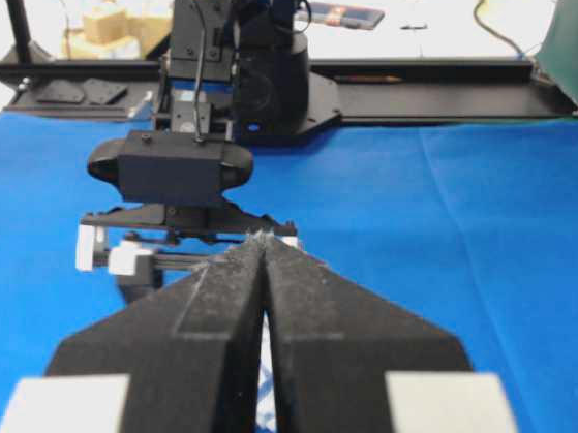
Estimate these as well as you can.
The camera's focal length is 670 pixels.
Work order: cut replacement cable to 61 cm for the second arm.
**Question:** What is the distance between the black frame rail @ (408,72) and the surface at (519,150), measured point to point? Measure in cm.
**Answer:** 23.1 centimeters

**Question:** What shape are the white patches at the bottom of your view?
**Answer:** They are roughly rectangular.

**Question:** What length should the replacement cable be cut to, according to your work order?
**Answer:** 61 cm

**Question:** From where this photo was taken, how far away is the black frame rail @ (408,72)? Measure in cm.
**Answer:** 92.2 centimeters

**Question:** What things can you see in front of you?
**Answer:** Blue cloth, another robot arm, a black rail, cables, yellow objects

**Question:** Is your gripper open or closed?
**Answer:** It looks closed.

